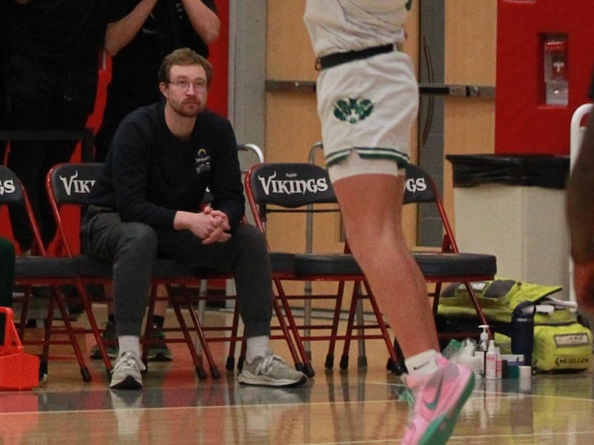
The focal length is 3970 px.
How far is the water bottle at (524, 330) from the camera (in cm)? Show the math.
Opposite edges: (530, 302), (527, 358)
True size: about 26.4 cm
Size in pixels = sqrt((530 - 527)^2 + (358 - 302)^2) = 56 px
Distance = focal length * true size / size in pixels = 3970 * 26.4 / 56 = 1871.6 cm
